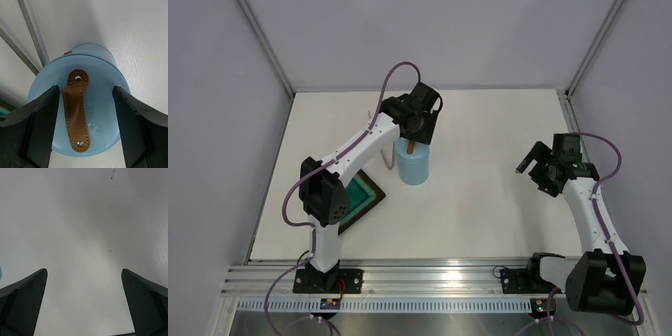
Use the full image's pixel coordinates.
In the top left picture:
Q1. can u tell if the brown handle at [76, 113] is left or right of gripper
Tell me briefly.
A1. My answer: left.

